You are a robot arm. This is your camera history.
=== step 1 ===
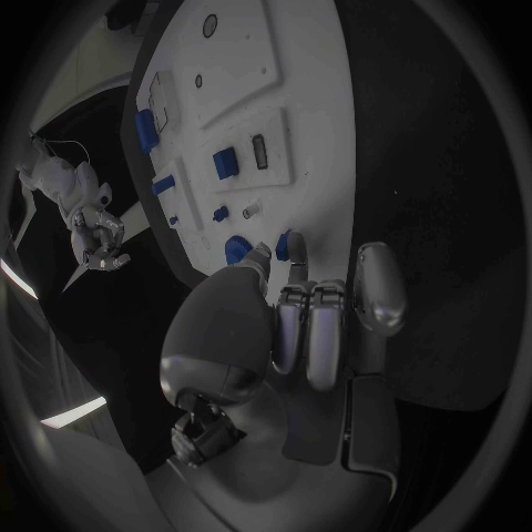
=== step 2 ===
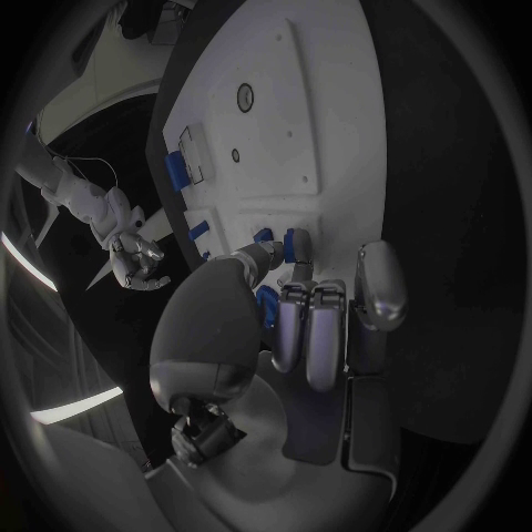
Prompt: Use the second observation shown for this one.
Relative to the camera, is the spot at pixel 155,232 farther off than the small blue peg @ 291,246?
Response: Yep.

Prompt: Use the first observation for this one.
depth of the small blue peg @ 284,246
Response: Close to 13.8 centimeters.

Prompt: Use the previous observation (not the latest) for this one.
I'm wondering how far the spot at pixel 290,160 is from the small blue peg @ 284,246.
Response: Around 6.1 centimeters.

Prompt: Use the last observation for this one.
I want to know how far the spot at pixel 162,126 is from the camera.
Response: That's 25.0 centimeters.

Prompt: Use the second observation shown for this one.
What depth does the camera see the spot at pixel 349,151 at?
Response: Approximately 8.2 centimeters.

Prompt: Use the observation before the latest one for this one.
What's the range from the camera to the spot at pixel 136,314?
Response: 120.6 centimeters.

